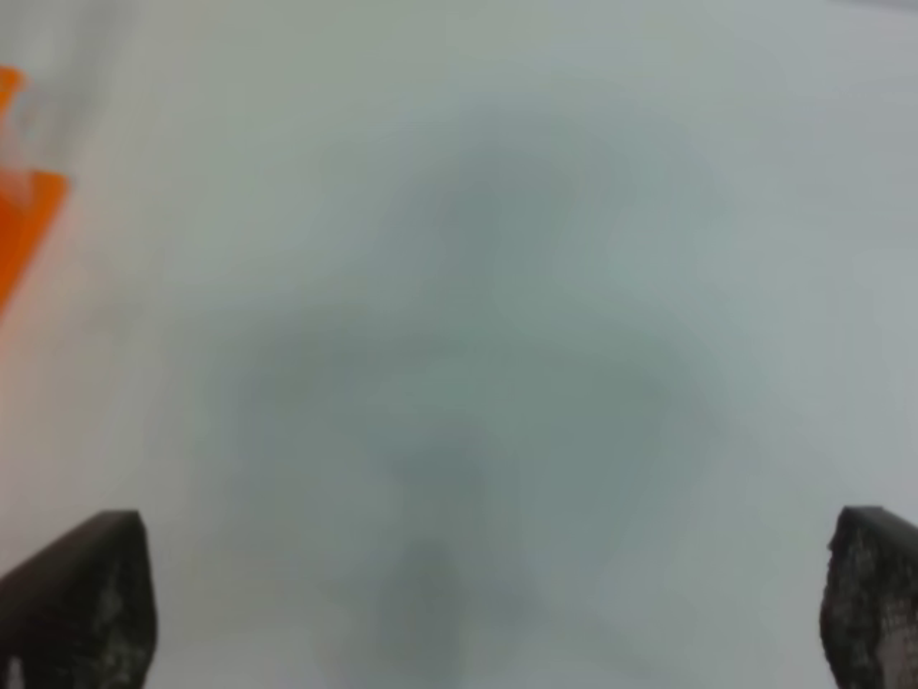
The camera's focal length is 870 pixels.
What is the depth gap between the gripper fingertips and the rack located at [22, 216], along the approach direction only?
Looks like 19.3 centimeters.
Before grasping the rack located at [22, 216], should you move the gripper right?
No
